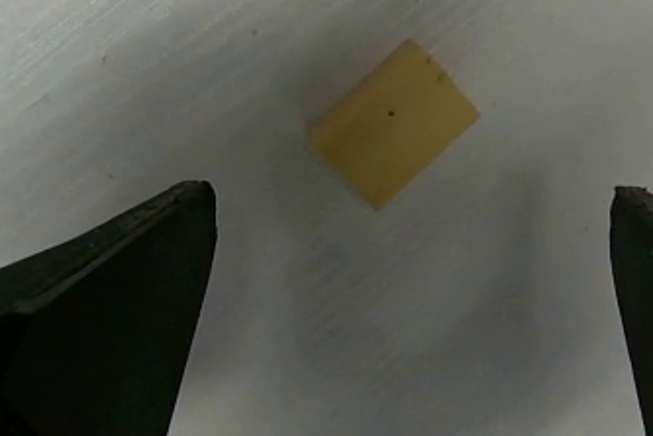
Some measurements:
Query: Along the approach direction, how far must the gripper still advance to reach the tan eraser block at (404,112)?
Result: 2.4 centimetres
